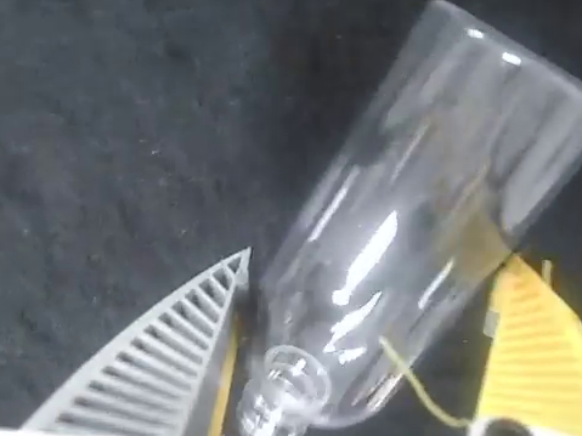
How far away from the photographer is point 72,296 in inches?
6.34

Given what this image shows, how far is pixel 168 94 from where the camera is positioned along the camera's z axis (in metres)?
0.132

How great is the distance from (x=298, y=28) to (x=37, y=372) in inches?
5.09

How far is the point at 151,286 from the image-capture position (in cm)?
15.4

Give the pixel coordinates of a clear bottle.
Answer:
(448, 180)

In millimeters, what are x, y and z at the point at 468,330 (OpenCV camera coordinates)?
(49, 31, 153)

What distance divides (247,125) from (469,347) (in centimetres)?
8.7

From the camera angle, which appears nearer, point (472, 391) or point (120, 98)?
point (120, 98)

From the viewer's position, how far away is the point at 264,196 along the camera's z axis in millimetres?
140

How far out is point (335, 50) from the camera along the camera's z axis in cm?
12.3

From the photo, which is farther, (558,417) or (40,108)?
(40,108)

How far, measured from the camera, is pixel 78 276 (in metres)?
0.158

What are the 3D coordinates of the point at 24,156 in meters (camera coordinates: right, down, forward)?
(-0.067, -0.016, 0.143)

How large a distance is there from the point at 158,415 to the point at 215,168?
66mm

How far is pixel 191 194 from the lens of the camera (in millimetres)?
141

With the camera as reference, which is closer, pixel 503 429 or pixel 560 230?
pixel 503 429

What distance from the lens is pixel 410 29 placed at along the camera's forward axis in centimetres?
12.0

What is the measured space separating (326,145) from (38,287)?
0.092 m
